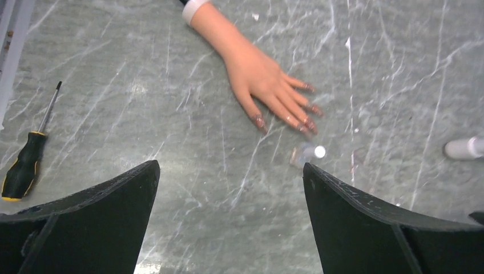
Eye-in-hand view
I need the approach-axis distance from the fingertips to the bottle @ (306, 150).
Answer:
15.1 cm
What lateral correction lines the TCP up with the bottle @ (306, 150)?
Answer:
10.8 cm right
